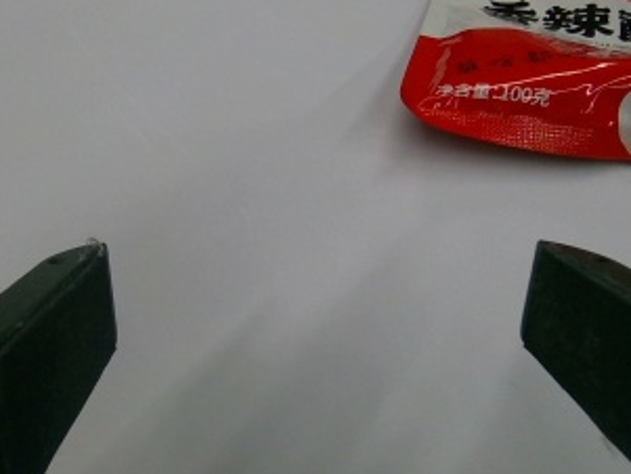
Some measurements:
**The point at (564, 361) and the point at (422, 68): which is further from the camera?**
point at (422, 68)

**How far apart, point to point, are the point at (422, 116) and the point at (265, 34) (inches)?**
3.9

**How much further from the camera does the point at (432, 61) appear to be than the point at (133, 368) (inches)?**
2.1

